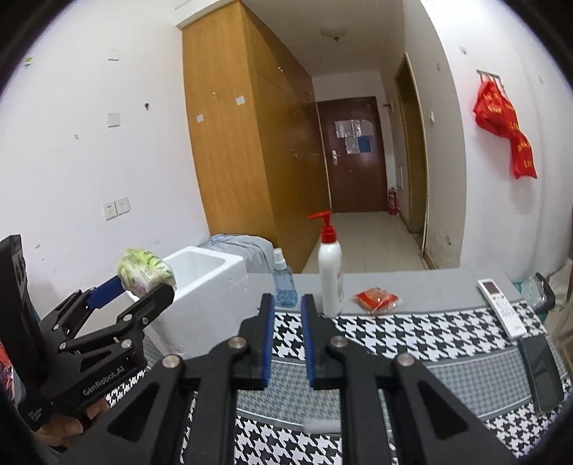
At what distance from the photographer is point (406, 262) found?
1939 mm

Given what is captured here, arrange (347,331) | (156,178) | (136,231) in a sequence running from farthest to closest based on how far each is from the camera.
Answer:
(156,178) → (136,231) → (347,331)

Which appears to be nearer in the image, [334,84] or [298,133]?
[298,133]

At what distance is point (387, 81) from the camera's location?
233.7cm

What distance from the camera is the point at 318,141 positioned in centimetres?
325.0

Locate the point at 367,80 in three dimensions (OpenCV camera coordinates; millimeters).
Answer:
(1389, -2795, 2795)

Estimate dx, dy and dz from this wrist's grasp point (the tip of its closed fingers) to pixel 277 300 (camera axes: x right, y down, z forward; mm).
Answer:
(-22, 87, 338)

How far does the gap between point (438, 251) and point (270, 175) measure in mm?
1481

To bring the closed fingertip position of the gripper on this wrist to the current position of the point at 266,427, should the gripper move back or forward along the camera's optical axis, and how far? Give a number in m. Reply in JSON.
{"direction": "forward", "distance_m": 0.079}

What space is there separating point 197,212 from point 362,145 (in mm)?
2983

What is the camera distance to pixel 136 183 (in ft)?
3.47

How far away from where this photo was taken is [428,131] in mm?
1398

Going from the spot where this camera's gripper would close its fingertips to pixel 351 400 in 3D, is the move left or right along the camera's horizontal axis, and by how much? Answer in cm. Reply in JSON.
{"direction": "right", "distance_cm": 1.7}

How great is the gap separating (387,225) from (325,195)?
3.709 feet

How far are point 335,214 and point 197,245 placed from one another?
2.79 meters

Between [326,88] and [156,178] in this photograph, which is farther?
[326,88]

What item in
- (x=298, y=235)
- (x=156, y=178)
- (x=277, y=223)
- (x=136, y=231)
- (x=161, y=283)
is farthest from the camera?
(x=298, y=235)

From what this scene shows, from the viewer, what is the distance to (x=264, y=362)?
0.07 m

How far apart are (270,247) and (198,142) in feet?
3.23

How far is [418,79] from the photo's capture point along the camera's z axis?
3.983ft

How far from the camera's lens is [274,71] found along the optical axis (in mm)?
1543

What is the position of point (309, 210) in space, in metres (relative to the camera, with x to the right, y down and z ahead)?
(0.262, -0.370, 2.467)

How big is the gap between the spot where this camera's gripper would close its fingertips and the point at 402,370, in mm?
82

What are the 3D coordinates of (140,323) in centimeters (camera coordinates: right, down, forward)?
(-9.5, 5.2, 11.3)

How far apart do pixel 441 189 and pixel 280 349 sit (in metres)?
1.70

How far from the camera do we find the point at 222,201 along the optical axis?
1592 mm

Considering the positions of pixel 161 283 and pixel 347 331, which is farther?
pixel 347 331
